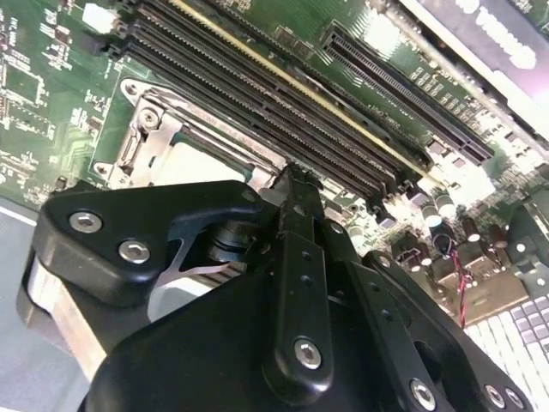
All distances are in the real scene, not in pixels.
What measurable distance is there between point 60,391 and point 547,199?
259mm

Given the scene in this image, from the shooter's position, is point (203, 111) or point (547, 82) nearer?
point (547, 82)

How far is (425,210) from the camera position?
18.0cm

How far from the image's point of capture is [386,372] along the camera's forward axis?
0.07 m

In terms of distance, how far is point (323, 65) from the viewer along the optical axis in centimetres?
13.8

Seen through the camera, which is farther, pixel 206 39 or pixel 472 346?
pixel 206 39

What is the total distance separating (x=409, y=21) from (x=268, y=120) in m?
0.10

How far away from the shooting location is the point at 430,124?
0.14 metres

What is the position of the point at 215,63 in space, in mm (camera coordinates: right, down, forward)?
(-23, -58, 139)

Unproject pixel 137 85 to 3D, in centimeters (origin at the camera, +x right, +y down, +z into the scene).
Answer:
(-6.0, -5.3, 15.0)

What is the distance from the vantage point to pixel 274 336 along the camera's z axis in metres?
0.06

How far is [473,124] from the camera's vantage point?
14.7cm

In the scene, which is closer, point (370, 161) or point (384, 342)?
point (384, 342)

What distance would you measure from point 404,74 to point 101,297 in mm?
132

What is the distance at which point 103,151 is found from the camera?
17.8 centimetres

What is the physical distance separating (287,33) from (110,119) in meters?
0.10

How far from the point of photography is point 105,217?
2.92 inches

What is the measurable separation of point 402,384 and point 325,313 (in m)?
0.02

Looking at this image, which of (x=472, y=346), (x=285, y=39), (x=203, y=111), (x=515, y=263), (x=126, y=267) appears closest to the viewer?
(x=126, y=267)

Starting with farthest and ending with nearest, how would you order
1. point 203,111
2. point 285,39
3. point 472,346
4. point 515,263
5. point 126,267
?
1. point 515,263
2. point 203,111
3. point 285,39
4. point 472,346
5. point 126,267

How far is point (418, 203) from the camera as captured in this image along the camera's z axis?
0.16m

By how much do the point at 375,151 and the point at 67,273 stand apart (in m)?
0.13

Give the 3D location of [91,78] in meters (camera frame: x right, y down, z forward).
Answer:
(-0.082, -0.057, 0.152)
